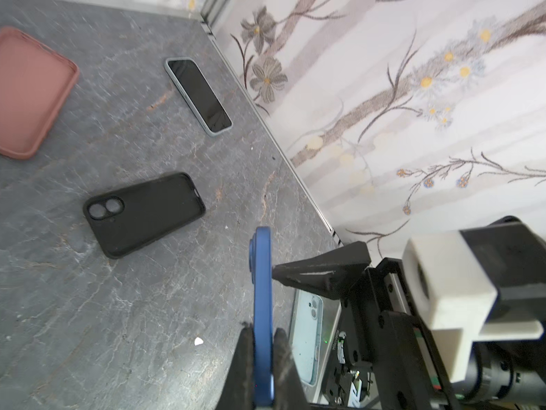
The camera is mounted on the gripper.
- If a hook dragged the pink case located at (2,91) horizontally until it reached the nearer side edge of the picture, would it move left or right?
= left
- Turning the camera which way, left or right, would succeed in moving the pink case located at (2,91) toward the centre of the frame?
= left
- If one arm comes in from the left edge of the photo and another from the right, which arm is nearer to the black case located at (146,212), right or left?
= left
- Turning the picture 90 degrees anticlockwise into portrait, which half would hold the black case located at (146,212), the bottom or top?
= bottom
